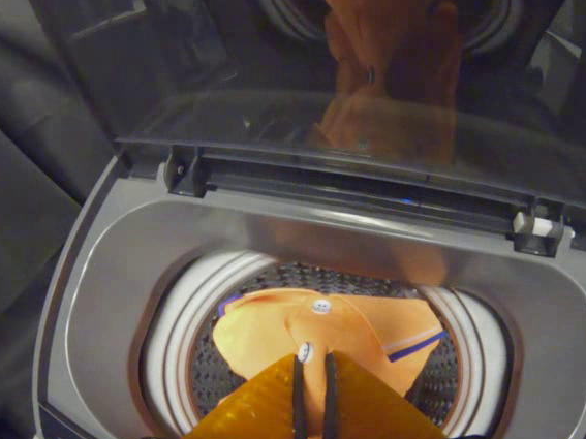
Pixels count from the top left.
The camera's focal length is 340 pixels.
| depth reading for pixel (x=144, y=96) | 17.2 cm |
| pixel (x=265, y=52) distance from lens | 13.2 cm |
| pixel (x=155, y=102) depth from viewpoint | 17.5 cm |
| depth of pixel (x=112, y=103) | 18.0 cm |
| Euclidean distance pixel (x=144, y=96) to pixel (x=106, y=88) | 2.9 cm |
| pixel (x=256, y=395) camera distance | 10.5 cm |
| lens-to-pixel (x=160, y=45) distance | 13.7 cm |
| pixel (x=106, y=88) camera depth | 17.0 cm |
